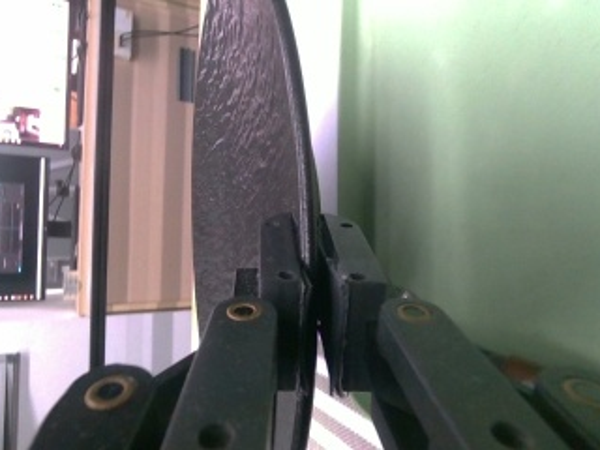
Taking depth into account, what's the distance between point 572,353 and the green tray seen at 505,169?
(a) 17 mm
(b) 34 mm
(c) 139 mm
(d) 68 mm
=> (d) 68 mm
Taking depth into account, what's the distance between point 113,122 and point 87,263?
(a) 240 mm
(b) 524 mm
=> (b) 524 mm
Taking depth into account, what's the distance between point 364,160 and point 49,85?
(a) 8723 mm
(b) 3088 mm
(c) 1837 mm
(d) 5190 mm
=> (c) 1837 mm
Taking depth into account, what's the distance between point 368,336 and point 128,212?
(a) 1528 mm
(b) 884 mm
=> (a) 1528 mm
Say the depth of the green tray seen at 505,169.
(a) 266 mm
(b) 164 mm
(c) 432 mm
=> (b) 164 mm
